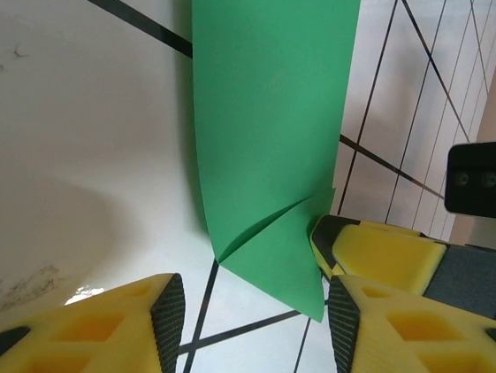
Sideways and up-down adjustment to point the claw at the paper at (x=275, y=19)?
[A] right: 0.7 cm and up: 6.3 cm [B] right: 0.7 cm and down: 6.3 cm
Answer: [A] right: 0.7 cm and up: 6.3 cm
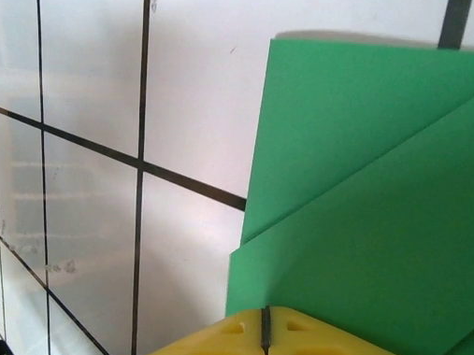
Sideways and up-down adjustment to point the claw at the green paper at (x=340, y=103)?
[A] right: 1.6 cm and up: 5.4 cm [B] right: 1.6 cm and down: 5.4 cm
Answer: [A] right: 1.6 cm and up: 5.4 cm
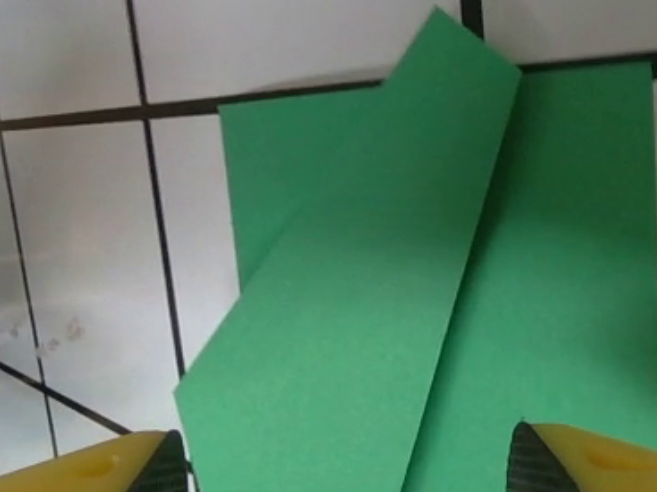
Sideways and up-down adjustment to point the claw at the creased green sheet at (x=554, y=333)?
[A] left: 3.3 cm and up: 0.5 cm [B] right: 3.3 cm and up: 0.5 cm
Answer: [B] right: 3.3 cm and up: 0.5 cm
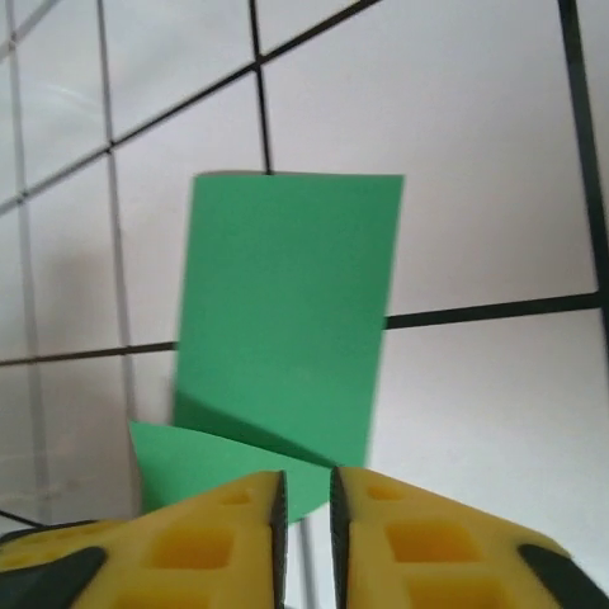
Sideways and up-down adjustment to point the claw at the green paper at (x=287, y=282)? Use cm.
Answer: left: 0.7 cm and up: 0.2 cm
